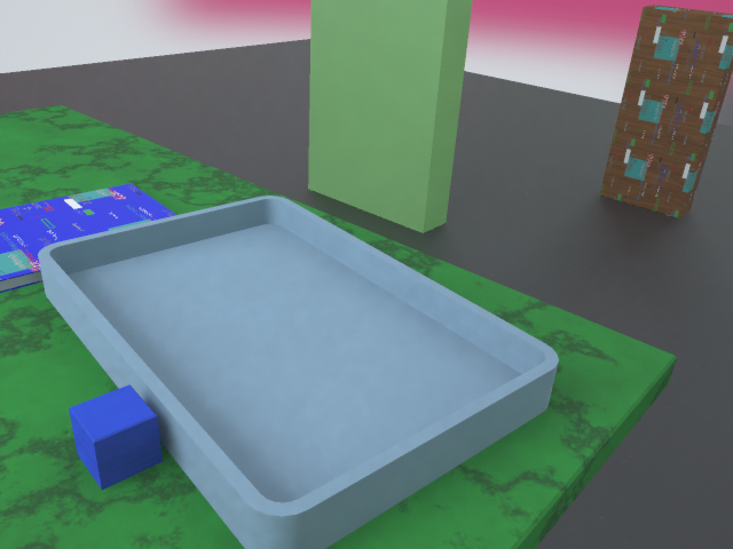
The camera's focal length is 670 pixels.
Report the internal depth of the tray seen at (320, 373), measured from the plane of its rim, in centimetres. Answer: 2.8 cm
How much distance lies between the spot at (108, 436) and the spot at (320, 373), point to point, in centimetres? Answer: 15.1 cm
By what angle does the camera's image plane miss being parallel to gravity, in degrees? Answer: 28°
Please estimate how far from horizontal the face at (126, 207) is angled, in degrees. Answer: 0°
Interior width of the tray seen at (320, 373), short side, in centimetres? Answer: 22.2 cm
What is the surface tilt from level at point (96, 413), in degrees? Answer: 0°
